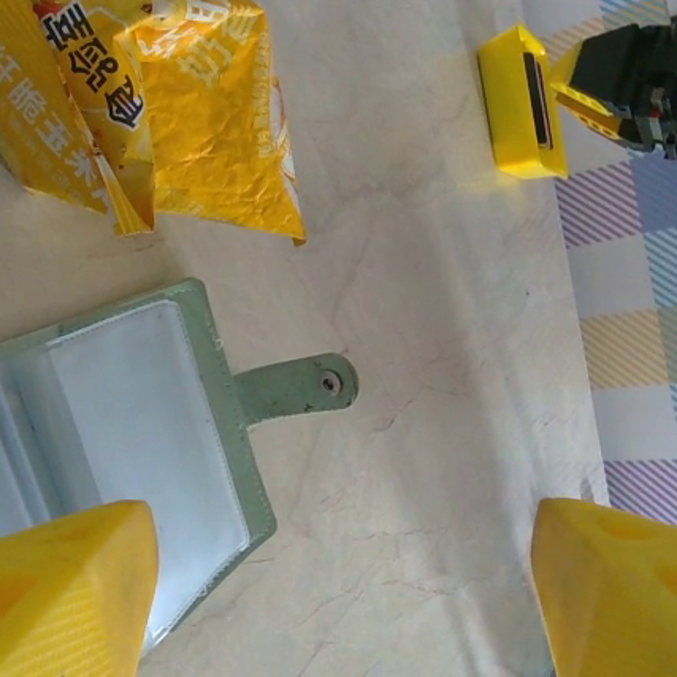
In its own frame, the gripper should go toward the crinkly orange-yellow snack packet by 51 mm left and 62 mm up.
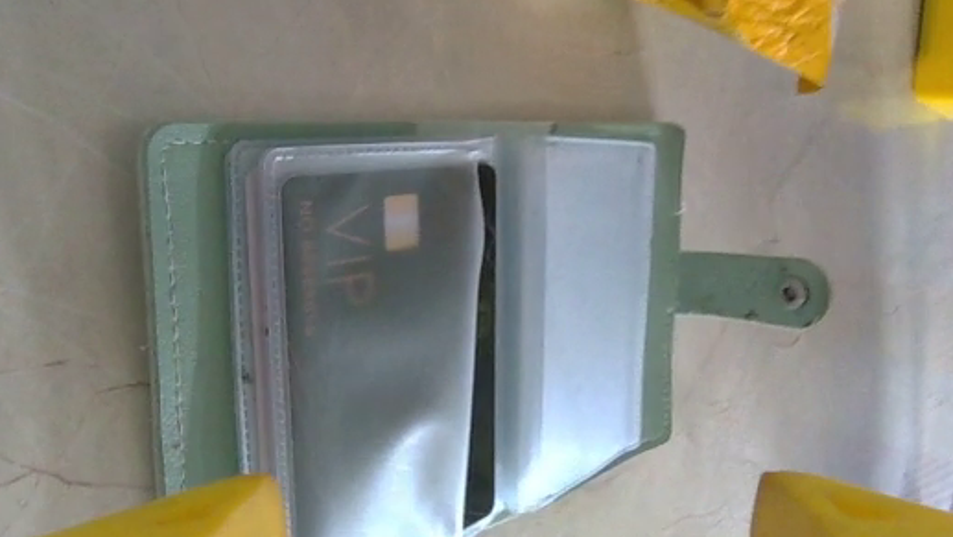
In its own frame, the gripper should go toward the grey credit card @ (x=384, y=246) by 26 mm left and 7 mm up.
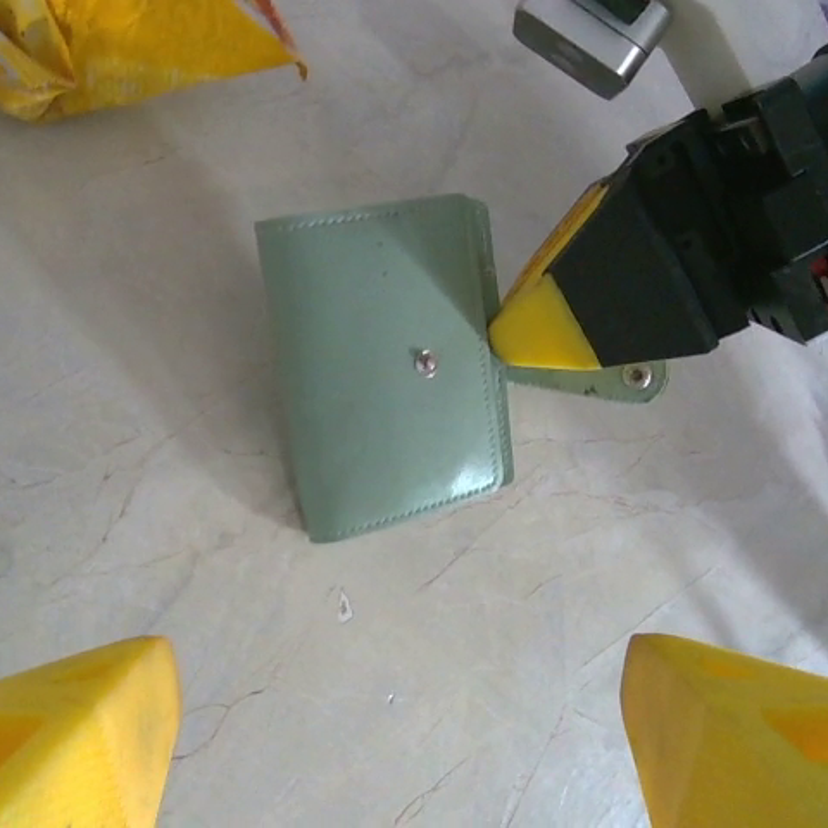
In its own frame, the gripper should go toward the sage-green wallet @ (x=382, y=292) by 4 mm left and 14 mm up.
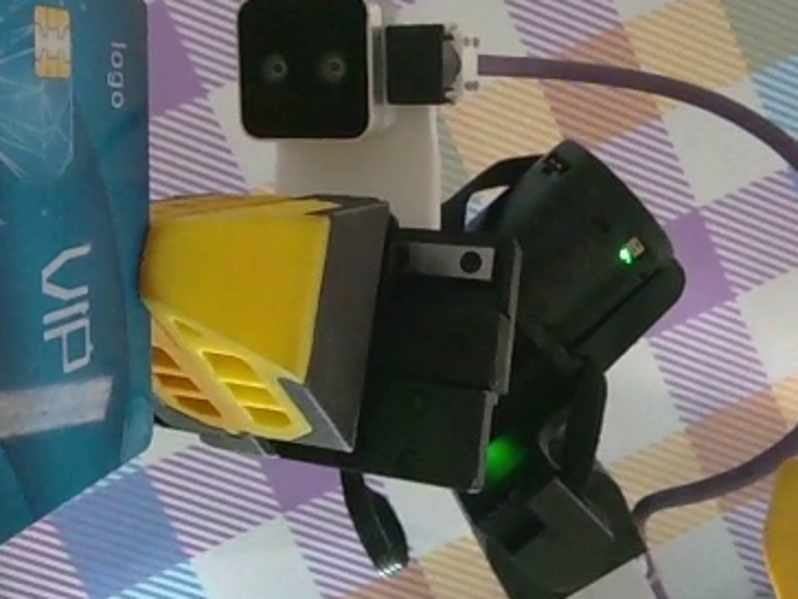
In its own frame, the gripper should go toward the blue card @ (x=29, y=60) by 48 mm left and 32 mm up.
